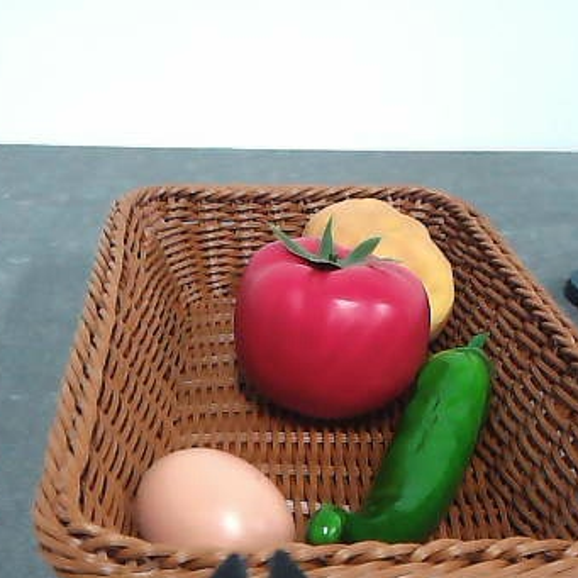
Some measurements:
**Question:** If the image is turned a quarter turn counterclockwise, does the pale egg at pixel (214,500) end up lower or higher than the green cucumber? Format: JSON
**Answer:** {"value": "lower"}

**Question:** With the picture turned half a revolution, where would the gripper lie relative to the green cucumber, right or left? Format: JSON
**Answer:** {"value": "right"}

**Question:** If the camera turned away from the brown wicker basket at pixel (95,392) by mistake, from which edge of the view would the brown wicker basket at pixel (95,392) leave, left or right? Format: JSON
**Answer:** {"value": "left"}

**Question:** Which of the green cucumber or the orange-yellow fruit at pixel (399,244) survives longer if the picture is cropped downward from its top? Format: JSON
**Answer:** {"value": "the green cucumber"}

**Question:** Would a leftward swipe starting at the pale egg at pixel (214,500), as seen by the camera, head toward the orange-yellow fruit at pixel (399,244)? Format: JSON
**Answer:** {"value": "no"}

